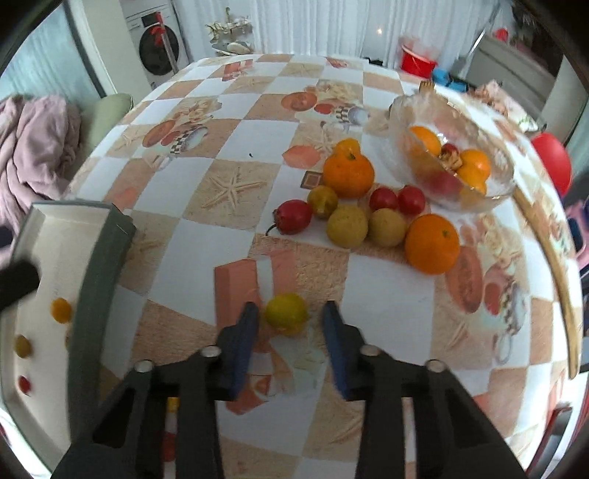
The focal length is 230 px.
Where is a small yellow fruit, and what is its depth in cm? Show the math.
Position in the image: (286, 313)
Opposite edges: (271, 298), (304, 329)
Apparent size = sqrt((304 - 271)^2 + (329 - 298)^2) = 45 px
Actual size ≈ 2.4 cm
Distance = focal length * actual size / apparent size = 230 * 2.4 / 45 = 12.3 cm
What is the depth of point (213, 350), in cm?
7.7
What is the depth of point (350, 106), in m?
0.215
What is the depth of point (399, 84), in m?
0.250
